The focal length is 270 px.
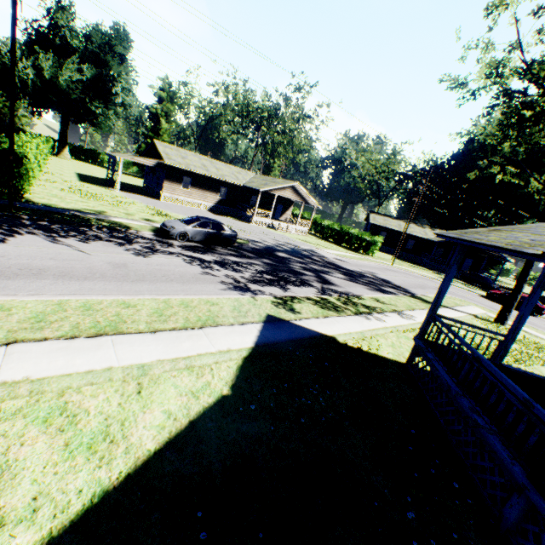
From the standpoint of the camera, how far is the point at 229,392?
5859 mm

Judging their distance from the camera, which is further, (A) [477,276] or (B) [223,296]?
(A) [477,276]

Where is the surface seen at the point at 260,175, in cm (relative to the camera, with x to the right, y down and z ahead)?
(-191, -1496, 4219)

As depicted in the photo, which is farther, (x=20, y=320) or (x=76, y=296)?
(x=76, y=296)

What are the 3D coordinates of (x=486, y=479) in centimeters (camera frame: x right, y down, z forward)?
(434, 421, 553)

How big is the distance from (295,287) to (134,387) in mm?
10043

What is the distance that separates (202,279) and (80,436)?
7.95 metres

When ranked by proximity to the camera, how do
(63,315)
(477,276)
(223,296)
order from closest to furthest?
(63,315) → (223,296) → (477,276)

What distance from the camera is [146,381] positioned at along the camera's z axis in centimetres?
552

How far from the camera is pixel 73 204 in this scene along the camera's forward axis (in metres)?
18.5

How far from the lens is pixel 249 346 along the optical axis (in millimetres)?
7648

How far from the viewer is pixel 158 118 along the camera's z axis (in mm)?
56375

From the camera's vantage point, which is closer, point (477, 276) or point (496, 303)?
point (496, 303)

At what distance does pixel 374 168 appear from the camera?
60.2m

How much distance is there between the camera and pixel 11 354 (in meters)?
5.12

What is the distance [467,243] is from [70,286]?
37.0 feet

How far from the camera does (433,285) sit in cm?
2805

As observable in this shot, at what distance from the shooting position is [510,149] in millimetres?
49438

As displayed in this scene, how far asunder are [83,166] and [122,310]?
178 feet

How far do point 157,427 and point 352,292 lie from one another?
13.9 meters

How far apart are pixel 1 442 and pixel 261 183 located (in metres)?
35.8

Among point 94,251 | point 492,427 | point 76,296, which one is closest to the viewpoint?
point 492,427

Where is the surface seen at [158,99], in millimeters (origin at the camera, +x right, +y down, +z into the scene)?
(-22932, -34957, 54969)
